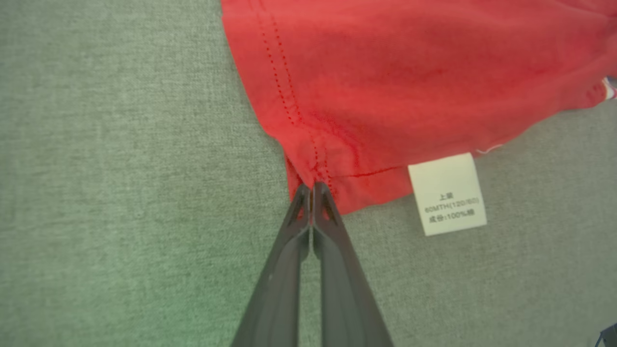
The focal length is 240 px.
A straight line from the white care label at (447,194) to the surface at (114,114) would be 148mm long.
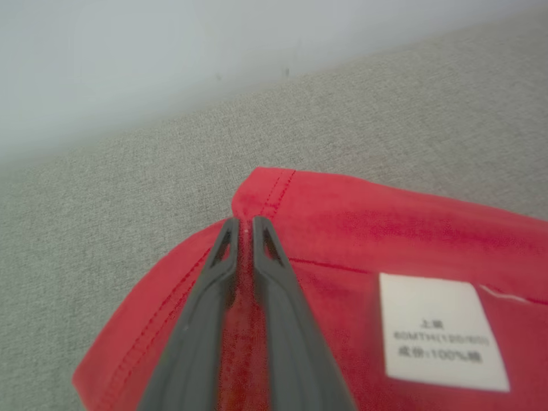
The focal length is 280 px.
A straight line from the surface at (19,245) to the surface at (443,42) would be 336mm long.
